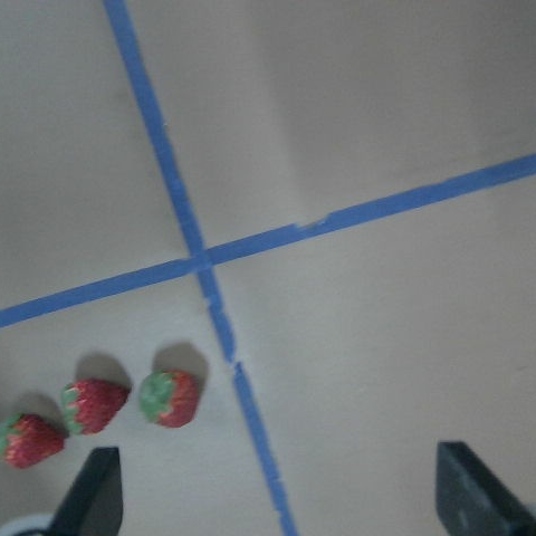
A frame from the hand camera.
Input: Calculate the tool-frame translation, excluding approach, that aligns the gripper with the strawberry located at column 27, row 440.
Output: It's 5.3 in left and 2.2 in down in the gripper's frame.
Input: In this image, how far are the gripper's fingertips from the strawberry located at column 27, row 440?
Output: Close to 7.8 in.
